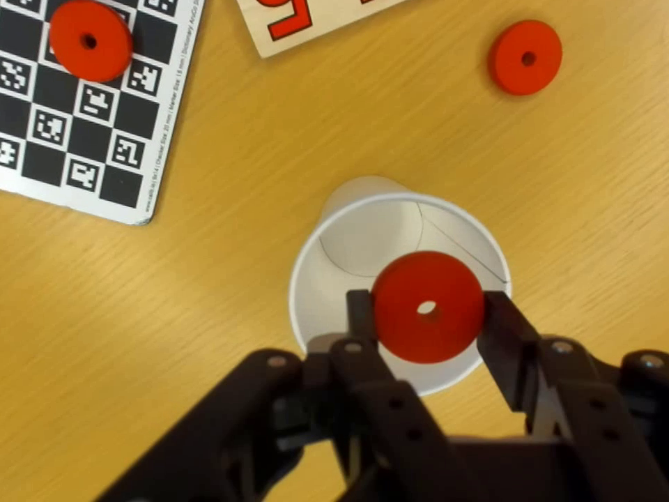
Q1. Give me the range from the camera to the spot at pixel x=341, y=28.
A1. 26.6 cm.

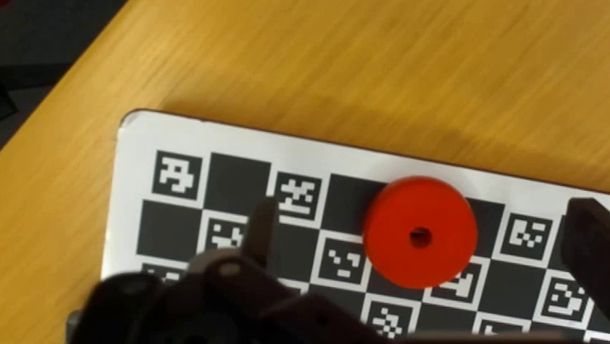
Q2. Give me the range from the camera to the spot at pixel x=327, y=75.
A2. 18.4 cm.

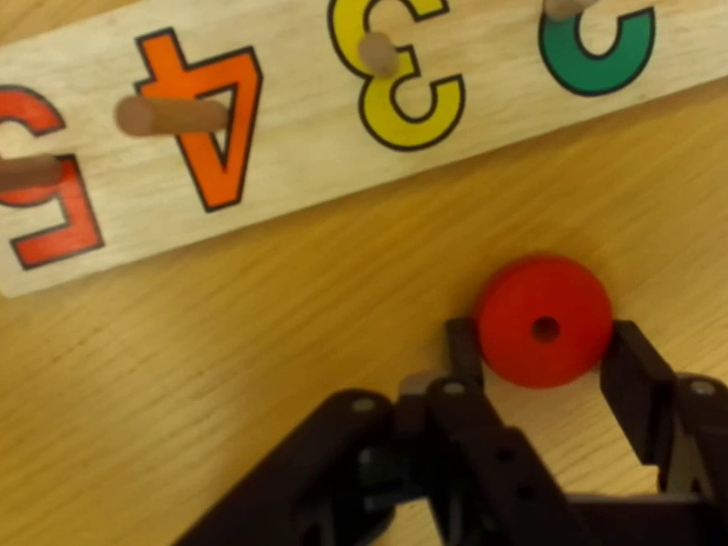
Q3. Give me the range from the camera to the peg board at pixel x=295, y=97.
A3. 14.3 cm.

